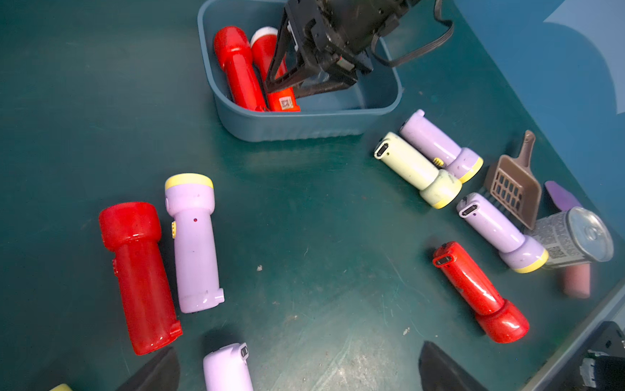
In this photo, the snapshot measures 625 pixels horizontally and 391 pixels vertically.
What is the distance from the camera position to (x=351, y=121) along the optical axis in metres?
0.298

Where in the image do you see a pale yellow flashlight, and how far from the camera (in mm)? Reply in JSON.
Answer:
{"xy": [411, 169], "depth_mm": 336}

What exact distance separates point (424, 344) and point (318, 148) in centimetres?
26.4

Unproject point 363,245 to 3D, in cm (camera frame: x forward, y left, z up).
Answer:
(30.2, -6.2, -5.9)

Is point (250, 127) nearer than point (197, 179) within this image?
No

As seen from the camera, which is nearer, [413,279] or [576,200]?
[413,279]

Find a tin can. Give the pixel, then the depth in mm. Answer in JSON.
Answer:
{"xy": [572, 236], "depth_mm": 332}

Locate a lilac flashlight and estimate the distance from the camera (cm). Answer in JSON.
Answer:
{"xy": [228, 378], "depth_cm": 18.7}

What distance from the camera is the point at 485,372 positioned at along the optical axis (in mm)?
299

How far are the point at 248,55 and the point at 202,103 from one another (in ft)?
0.260

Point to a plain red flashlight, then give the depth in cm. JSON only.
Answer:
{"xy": [237, 67], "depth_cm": 28.2}

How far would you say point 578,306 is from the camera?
0.382 metres

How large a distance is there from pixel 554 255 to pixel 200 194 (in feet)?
1.532

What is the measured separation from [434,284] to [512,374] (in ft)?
0.460

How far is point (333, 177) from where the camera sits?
0.320 m

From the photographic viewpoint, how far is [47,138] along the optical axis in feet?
0.749

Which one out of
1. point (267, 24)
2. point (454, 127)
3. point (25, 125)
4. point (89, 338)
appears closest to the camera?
point (89, 338)

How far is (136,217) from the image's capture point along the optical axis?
19.5 centimetres

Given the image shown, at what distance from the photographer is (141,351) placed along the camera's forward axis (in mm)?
177

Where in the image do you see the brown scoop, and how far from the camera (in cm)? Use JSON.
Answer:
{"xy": [515, 188], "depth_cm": 42.0}

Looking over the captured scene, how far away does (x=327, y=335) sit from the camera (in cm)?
25.3

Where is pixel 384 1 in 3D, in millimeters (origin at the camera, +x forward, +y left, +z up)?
(198, -56, 143)
